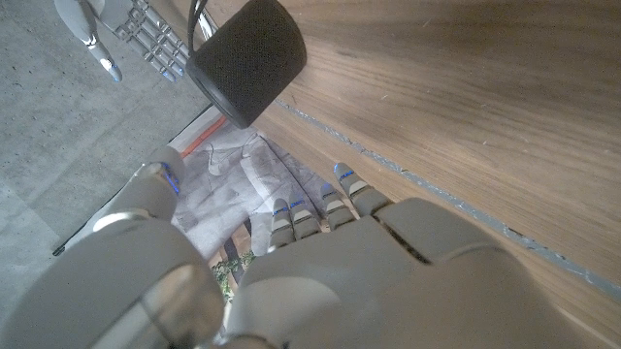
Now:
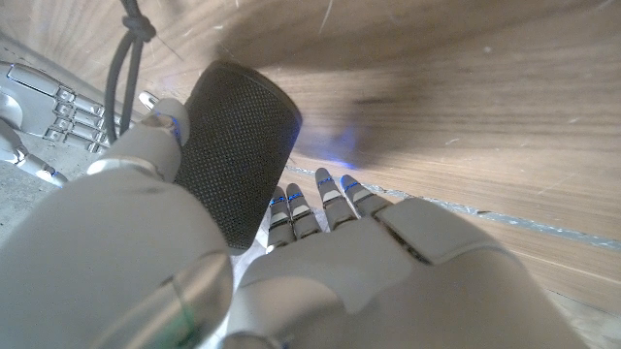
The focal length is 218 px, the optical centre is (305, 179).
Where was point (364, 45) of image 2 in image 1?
[345, 12]
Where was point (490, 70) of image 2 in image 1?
[396, 47]
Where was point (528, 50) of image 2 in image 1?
[407, 40]
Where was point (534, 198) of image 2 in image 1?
[425, 156]
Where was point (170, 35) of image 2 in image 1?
out of view
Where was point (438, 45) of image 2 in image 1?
[376, 24]
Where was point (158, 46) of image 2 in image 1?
out of view
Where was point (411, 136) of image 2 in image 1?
[366, 88]
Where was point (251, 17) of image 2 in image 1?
out of view
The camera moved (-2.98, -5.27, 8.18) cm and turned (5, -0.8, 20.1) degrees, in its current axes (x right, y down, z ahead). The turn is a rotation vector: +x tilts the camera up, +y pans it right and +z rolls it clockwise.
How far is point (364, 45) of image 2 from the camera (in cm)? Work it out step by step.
In image 1: (345, 12)
Lens distortion: small, but non-square pixels can throw off triangulation
Depth ≈ 8.8 cm
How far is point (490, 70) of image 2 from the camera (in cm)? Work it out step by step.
In image 1: (396, 47)
Lens distortion: small, but non-square pixels can throw off triangulation
Depth ≈ 7.6 cm
